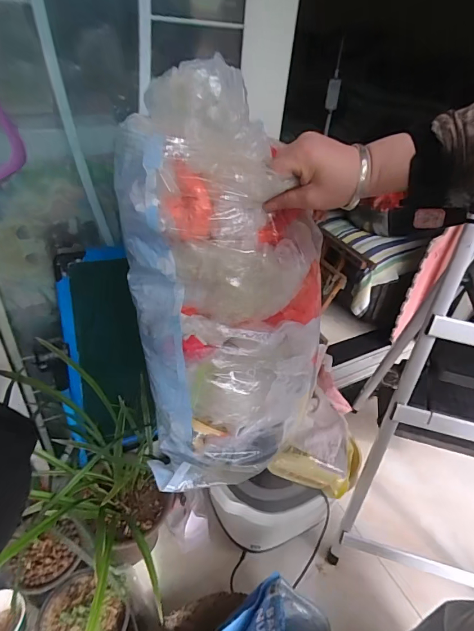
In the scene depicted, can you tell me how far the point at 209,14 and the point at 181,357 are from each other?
2.006 feet

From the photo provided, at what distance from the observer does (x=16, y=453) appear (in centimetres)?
37.5

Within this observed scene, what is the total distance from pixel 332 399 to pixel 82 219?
71.7 cm

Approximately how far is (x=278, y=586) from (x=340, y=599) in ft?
1.278

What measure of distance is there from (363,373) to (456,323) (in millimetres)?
899

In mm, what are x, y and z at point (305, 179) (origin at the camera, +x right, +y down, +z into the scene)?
(67, -134, 376)

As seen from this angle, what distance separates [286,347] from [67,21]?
2.196 ft

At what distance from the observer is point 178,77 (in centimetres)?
37.7

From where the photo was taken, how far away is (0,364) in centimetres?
69.7

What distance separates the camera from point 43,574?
0.729 m

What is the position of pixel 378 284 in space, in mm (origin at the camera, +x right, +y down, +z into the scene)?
(557, -121, 1518)

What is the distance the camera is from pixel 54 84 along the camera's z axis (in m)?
0.551

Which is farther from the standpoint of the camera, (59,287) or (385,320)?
(385,320)

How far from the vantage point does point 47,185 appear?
2.083 ft

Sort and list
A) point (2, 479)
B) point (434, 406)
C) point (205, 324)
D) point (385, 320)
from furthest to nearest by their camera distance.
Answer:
point (385, 320)
point (434, 406)
point (205, 324)
point (2, 479)

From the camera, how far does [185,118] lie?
37.2cm

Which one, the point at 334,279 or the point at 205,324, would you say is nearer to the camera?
the point at 205,324

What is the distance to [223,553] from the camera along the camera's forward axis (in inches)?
37.97

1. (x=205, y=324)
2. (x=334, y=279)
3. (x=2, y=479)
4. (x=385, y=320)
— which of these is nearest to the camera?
(x=2, y=479)

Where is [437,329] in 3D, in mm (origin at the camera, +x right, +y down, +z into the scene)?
(341, 24, 653)

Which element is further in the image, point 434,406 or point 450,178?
point 434,406

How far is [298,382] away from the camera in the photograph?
19.62 inches

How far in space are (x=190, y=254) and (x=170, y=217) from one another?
0.044m
